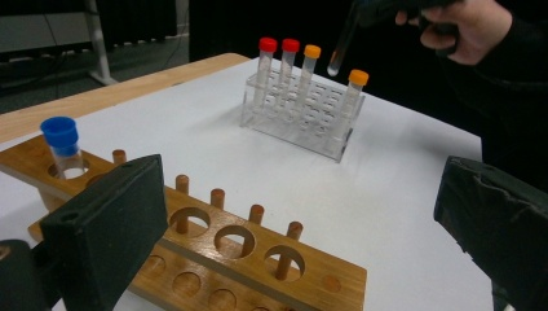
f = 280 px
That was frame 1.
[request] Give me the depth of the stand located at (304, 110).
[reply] 369 mm
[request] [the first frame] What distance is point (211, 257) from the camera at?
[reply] 148 mm
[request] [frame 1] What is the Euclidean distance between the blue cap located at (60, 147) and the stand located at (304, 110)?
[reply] 271 mm
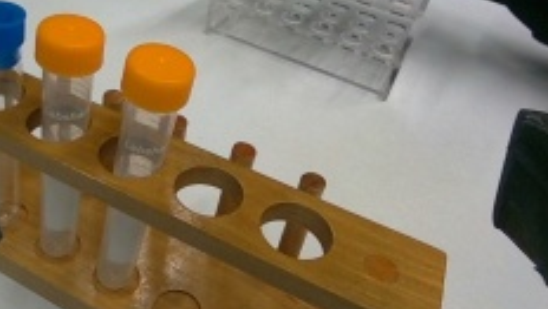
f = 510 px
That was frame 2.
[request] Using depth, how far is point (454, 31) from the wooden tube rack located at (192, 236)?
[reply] 434 mm
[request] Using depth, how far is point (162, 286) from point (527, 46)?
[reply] 448 mm
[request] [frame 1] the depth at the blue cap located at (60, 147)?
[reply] 158 mm
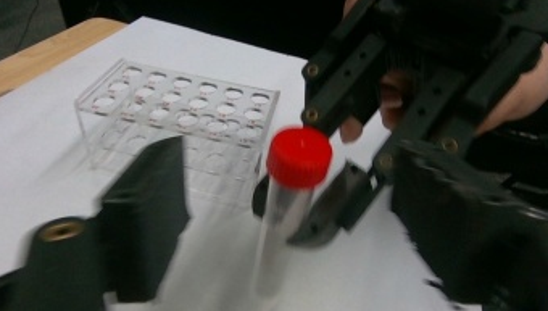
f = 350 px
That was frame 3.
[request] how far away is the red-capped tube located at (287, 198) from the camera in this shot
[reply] 120 mm
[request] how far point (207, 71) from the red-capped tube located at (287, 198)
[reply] 375 mm
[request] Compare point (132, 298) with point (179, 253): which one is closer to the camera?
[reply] point (132, 298)
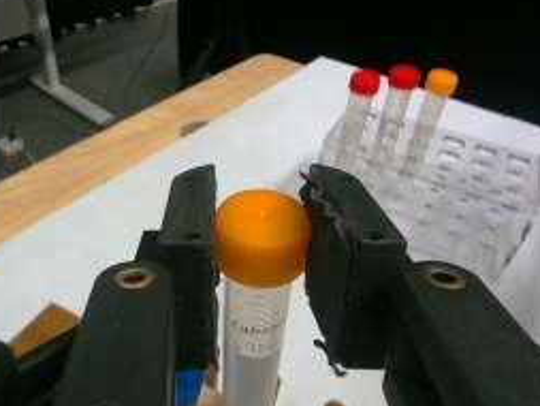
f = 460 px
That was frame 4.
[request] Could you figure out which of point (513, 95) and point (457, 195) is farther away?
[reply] point (513, 95)
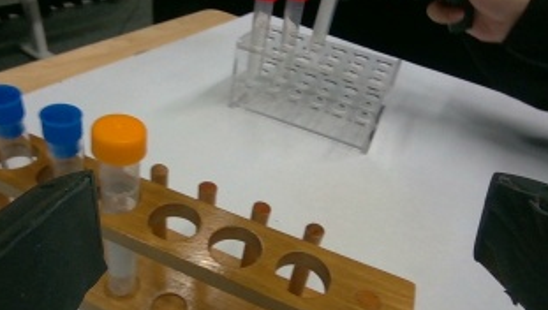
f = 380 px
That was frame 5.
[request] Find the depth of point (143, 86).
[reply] 423 mm
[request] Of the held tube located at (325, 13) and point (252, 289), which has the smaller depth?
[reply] point (252, 289)
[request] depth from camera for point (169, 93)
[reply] 419 mm
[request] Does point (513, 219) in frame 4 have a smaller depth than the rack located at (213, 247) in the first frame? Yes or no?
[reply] no
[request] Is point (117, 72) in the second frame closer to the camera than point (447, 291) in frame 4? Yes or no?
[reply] no
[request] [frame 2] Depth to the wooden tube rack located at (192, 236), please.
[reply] 157 mm
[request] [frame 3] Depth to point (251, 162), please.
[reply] 277 mm
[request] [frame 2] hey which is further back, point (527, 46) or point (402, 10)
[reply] point (527, 46)
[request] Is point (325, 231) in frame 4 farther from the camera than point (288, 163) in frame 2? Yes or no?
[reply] no
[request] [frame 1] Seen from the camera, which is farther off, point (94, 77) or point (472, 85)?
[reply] point (94, 77)
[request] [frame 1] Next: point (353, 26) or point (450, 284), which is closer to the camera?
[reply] point (450, 284)
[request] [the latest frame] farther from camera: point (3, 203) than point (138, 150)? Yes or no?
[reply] yes
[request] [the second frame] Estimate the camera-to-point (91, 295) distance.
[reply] 205 mm
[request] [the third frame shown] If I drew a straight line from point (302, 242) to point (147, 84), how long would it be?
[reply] 229 mm
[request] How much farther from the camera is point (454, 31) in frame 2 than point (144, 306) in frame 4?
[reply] 455 mm
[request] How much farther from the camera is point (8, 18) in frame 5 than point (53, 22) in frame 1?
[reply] 557 mm
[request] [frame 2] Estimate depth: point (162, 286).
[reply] 218 mm
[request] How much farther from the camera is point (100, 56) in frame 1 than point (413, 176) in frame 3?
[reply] 1501 mm
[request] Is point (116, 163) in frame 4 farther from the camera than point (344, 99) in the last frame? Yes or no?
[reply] yes
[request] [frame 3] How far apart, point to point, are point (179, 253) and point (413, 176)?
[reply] 217 mm
